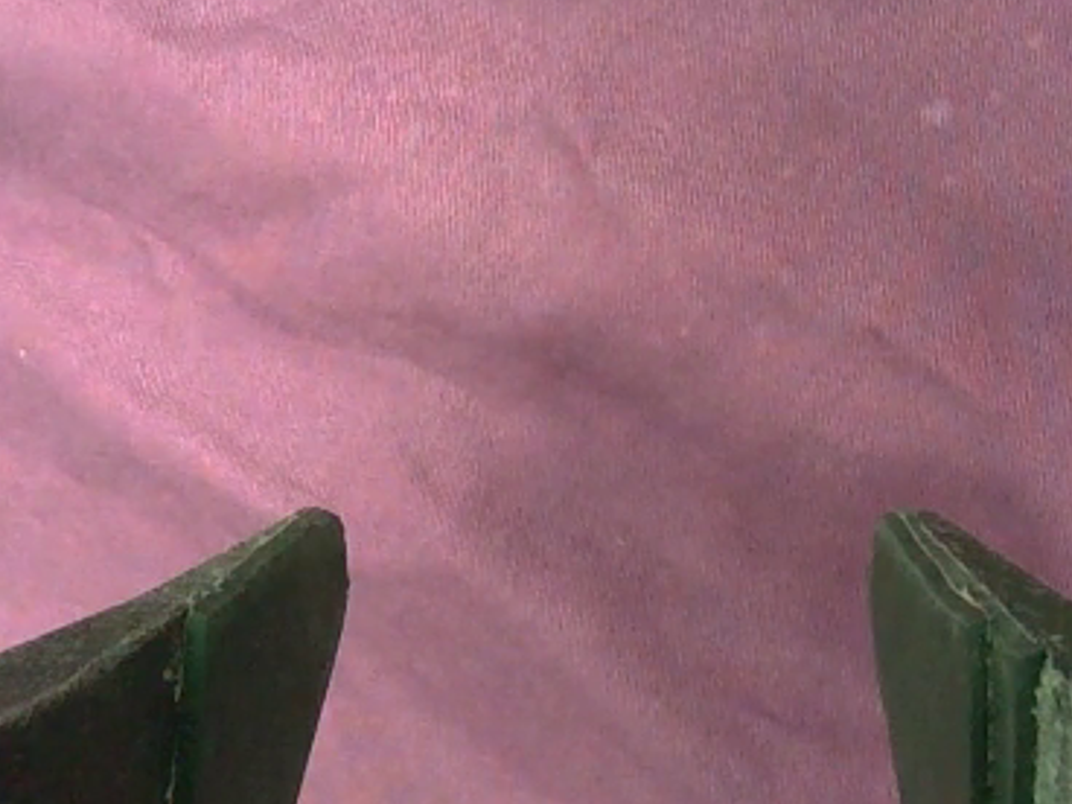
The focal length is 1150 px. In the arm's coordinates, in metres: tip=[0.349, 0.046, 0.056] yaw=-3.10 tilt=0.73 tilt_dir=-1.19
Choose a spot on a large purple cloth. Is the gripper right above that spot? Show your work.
Large purple cloth: at (601, 144)
Where the gripper would land: (675, 461)
Offset right in the image ≈ -0.012 m
Offset up in the image ≈ 0.050 m
Image right, in the arm's axes = (cos(yaw), sin(yaw)) = (cos(-3.10), sin(-3.10)) = (-0.999, -0.042)
Image up, in the arm's axes = (-sin(yaw), cos(yaw)) = (0.042, -0.999)
Move = offset right × image right + offset up × image up = -0.012 × (-0.999, -0.042) + 0.050 × (0.042, -0.999) = (0.014, -0.049) m
Goal = tip + move = (0.349, 0.046) + (0.014, -0.049) = (0.363, -0.003) m
Length of the move = √(0.014² + (-0.049)²) = 0.051 m
Lined up (within 0.02 m)? 0.051 ≥ 0.02, so no
